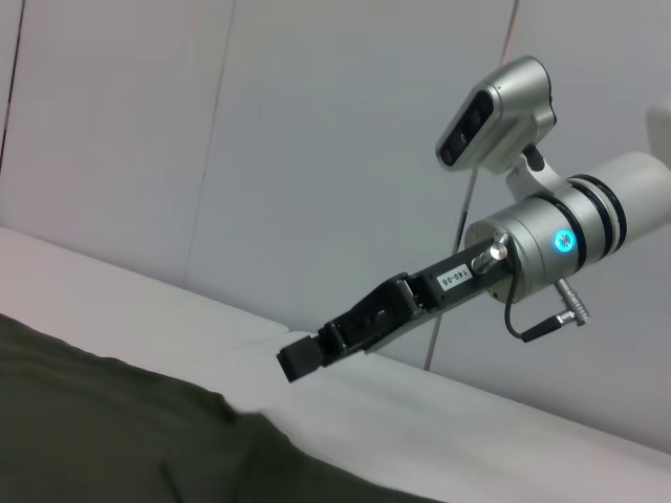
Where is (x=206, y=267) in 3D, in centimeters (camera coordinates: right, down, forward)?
(-17.9, 1.7, 93.6)

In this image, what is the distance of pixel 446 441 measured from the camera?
58.0 centimetres

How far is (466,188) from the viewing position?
78.1cm

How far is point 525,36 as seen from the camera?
2.466 ft

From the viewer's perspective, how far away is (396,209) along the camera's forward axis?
817 millimetres

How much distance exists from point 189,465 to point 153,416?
78mm

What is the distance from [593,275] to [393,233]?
240 mm

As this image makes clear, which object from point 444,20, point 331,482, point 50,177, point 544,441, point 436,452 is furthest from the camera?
point 50,177

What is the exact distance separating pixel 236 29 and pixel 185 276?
36.2cm

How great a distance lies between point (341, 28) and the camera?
84.3 centimetres

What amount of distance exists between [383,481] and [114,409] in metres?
0.211

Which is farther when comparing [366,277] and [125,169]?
[125,169]

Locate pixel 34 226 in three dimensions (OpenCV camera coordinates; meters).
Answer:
(-0.481, -0.048, 1.054)

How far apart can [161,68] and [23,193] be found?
0.326 metres

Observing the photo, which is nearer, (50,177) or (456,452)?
(456,452)

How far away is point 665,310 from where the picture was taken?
0.701 meters

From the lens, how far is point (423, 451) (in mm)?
551

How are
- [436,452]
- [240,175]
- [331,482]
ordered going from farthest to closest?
[240,175]
[436,452]
[331,482]

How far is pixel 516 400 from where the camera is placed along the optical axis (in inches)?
29.75

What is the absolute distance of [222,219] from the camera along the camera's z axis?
36.30 inches

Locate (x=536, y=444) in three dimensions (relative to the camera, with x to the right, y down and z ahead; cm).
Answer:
(20.0, 18.2, 62.0)

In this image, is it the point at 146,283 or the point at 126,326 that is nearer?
the point at 126,326

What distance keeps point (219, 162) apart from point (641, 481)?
2.132 feet
